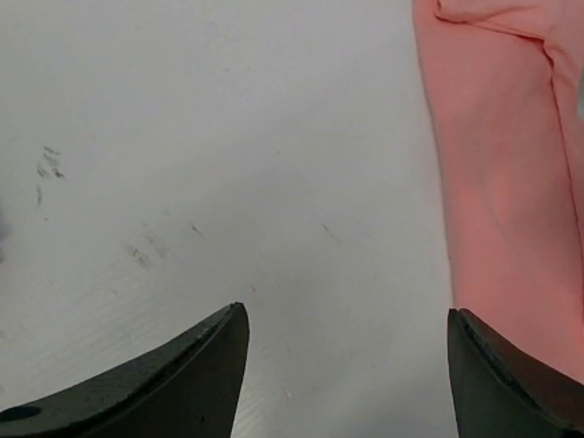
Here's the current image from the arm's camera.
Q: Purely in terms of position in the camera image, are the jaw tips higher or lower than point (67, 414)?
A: Higher
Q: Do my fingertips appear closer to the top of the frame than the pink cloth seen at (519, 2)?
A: No
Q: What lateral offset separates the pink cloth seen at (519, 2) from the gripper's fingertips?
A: Right 13 centimetres
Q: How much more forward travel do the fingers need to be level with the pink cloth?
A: 37 centimetres
